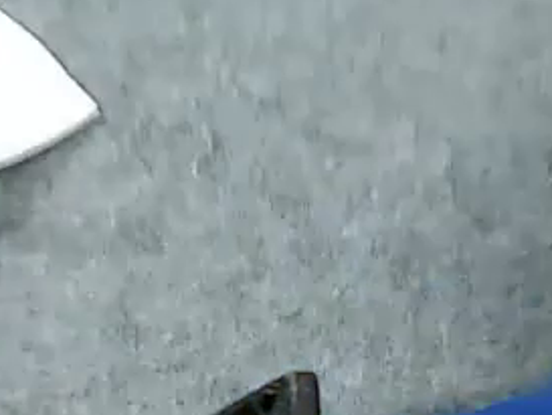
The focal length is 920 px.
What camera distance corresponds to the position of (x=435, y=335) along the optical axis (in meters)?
0.325

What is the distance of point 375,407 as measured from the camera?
31.6cm

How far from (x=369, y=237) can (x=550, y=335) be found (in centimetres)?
7.5

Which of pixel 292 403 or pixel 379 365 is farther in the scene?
pixel 379 365

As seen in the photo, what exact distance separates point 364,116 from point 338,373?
4.06 inches

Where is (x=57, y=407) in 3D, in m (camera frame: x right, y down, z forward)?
(-0.075, 0.070, 0.324)

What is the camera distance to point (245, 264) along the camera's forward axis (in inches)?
13.39

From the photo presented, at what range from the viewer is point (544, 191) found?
0.345 meters

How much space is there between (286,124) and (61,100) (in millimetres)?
88

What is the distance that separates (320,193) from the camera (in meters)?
0.349

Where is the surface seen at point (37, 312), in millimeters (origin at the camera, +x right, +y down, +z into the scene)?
(-85, 38, 338)

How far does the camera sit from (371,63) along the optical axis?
37.1cm

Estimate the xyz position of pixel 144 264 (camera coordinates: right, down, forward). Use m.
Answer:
(-0.048, 0.021, 0.343)

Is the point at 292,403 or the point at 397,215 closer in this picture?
the point at 292,403

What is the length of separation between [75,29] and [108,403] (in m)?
0.155

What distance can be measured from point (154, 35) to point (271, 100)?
57 millimetres

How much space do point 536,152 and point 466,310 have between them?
0.233ft

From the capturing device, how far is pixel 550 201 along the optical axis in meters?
0.343

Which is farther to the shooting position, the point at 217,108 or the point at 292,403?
the point at 217,108

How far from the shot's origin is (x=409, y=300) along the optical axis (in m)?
0.331

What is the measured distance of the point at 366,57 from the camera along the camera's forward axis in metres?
0.372
